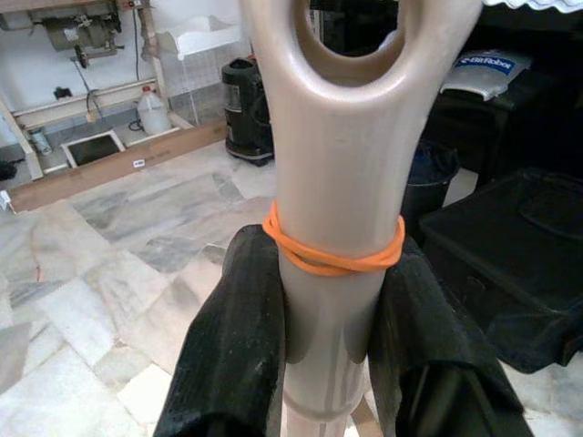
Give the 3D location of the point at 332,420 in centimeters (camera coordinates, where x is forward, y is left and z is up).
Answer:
(10.1, -1.1, -5.6)

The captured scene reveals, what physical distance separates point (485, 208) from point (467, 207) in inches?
1.74

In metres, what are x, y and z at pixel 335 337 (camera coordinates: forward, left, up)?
(0.076, -0.009, -0.025)

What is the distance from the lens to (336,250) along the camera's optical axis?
0.200ft

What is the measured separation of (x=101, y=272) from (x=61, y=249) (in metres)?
0.227

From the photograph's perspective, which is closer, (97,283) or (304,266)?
(304,266)

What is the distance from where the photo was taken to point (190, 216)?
1383 millimetres

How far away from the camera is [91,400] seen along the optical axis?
86.1 centimetres

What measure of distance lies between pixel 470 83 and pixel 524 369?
27.76 inches

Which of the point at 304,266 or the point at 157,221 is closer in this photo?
the point at 304,266

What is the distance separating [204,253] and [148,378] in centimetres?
42.9

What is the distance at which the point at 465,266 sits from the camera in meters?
0.838

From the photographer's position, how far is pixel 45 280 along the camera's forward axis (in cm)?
117.3

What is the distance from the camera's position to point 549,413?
0.778 m

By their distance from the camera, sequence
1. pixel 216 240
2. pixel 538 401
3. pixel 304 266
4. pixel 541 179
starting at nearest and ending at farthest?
pixel 304 266
pixel 538 401
pixel 541 179
pixel 216 240

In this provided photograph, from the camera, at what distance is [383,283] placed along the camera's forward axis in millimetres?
75

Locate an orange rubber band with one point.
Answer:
(332, 258)

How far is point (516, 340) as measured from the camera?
2.663ft
